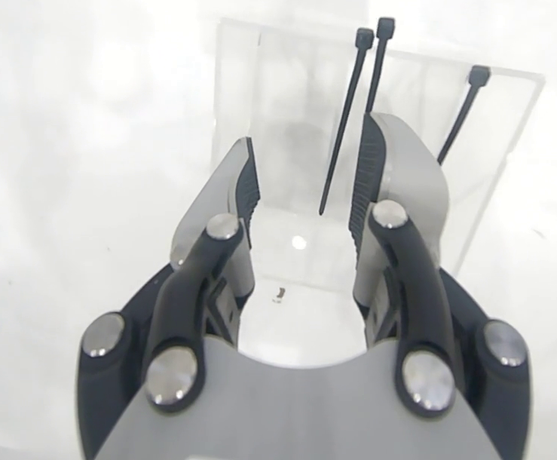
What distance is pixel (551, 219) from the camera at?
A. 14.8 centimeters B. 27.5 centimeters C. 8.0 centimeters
A. 14.8 centimeters
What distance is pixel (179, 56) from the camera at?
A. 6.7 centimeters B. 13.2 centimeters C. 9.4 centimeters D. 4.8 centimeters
B. 13.2 centimeters
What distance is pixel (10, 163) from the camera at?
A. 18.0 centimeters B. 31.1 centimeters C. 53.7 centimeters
A. 18.0 centimeters
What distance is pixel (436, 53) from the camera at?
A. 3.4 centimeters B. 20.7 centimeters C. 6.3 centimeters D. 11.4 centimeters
D. 11.4 centimeters
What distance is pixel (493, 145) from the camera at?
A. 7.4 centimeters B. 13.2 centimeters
B. 13.2 centimeters
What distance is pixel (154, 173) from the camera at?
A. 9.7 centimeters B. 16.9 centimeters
B. 16.9 centimeters
